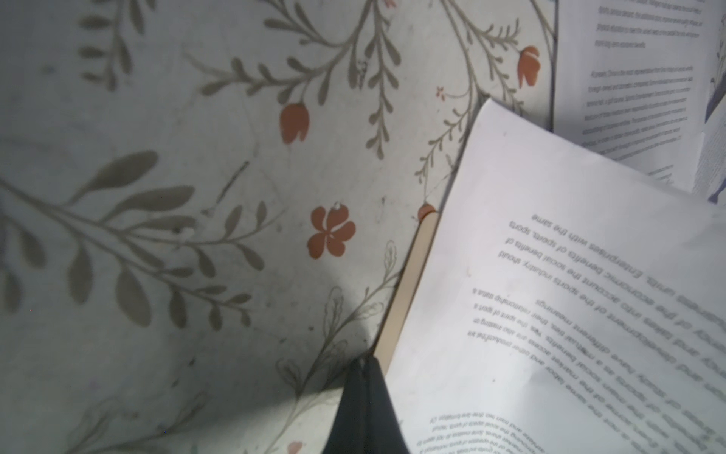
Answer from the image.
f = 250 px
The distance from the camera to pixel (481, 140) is 101mm.
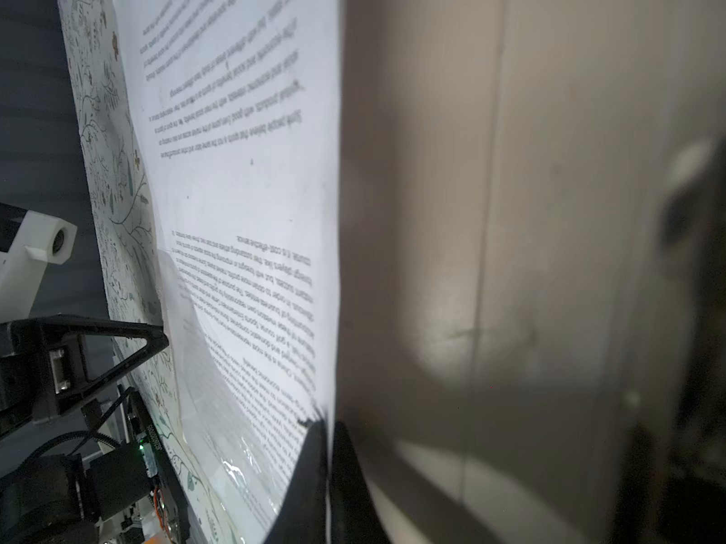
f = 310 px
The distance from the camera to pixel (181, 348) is 210mm.
